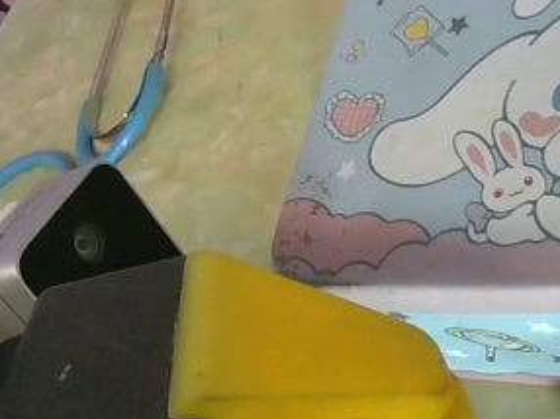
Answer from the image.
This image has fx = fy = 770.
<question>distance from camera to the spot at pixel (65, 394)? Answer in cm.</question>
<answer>9.9</answer>
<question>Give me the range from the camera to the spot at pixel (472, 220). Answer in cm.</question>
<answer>16.3</answer>
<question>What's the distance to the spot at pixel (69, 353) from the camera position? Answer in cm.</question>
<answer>10.7</answer>
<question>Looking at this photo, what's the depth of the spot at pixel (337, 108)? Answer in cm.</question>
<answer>20.8</answer>
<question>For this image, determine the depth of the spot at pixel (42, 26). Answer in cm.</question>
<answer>58.3</answer>
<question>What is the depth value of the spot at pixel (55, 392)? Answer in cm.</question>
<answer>10.1</answer>
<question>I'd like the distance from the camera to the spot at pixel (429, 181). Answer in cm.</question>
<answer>17.6</answer>
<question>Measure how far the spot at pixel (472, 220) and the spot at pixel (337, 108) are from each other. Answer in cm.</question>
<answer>5.9</answer>
